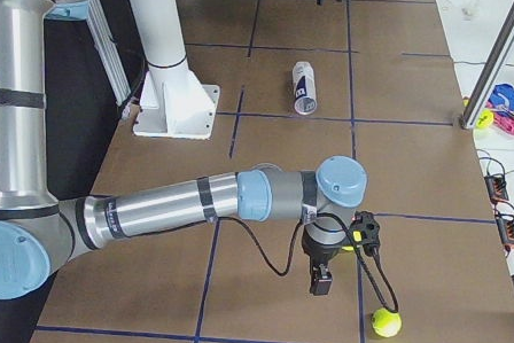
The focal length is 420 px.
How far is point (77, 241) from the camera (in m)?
0.71
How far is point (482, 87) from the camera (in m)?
1.31
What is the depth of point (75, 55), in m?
1.28
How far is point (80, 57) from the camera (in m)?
1.32
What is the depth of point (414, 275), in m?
1.12
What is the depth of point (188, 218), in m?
0.75
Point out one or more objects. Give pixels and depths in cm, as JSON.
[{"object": "blue and pink cloth", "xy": [506, 95], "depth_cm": 167.6}, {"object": "spare yellow tennis ball", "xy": [484, 119], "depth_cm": 155.3}, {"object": "crumpled white tissue", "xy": [462, 0], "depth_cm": 210.3}]
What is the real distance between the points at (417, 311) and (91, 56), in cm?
125.7
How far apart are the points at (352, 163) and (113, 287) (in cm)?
75.7
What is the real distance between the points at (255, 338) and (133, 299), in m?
0.33
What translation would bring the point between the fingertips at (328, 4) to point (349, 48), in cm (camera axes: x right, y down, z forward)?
11.1, 6.2, 23.0
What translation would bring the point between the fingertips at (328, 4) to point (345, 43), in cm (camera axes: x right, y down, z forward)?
10.0, 3.1, 25.0
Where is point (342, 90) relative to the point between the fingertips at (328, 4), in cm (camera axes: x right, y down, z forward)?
6.1, 27.3, 8.5
